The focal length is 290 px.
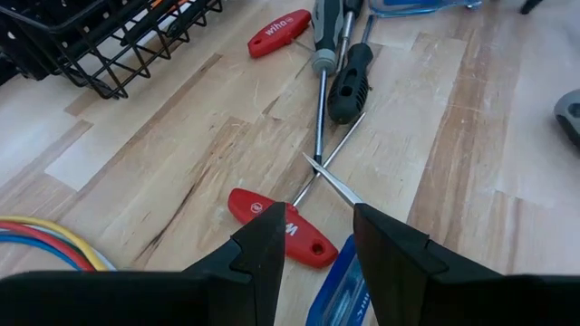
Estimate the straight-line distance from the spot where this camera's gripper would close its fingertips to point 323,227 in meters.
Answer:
0.079

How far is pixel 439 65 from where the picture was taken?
25.5cm

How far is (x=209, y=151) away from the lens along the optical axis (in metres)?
0.227

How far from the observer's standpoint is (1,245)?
7.77 inches

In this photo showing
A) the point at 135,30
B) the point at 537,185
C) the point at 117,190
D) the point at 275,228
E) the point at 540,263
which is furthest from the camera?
the point at 135,30

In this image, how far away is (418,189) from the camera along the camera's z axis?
193mm

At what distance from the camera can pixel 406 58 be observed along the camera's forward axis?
264mm

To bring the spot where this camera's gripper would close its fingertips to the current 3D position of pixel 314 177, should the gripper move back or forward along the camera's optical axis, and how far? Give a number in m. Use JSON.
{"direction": "forward", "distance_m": 0.096}

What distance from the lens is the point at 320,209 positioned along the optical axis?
0.192 metres

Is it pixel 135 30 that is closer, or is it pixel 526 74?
pixel 526 74

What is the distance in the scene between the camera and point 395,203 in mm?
190

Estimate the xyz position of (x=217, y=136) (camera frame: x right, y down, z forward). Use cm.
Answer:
(-6.1, -2.4, 23.4)

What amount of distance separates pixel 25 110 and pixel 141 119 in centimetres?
12.3

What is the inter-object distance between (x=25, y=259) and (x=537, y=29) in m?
0.452

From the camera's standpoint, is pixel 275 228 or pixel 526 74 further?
pixel 526 74

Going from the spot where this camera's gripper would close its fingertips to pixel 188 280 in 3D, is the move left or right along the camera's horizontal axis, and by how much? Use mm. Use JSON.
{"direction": "left", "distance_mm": 23}

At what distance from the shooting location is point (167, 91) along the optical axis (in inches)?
10.62

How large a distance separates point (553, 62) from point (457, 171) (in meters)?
0.149

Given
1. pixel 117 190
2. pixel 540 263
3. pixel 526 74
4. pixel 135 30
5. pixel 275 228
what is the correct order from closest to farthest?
pixel 275 228 < pixel 540 263 < pixel 117 190 < pixel 526 74 < pixel 135 30

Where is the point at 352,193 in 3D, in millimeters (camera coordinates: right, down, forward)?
(39, 18, 192)

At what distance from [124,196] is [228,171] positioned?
7.7 centimetres

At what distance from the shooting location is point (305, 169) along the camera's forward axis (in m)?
0.210

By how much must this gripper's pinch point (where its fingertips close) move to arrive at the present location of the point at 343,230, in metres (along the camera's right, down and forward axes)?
(0.022, 0.021, 0.073)

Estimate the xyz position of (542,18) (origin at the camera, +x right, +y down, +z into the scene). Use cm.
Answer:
(23.9, -14.1, 27.9)

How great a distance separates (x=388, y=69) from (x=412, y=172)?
0.107 metres

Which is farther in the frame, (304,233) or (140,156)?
(140,156)

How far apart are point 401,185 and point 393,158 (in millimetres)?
22
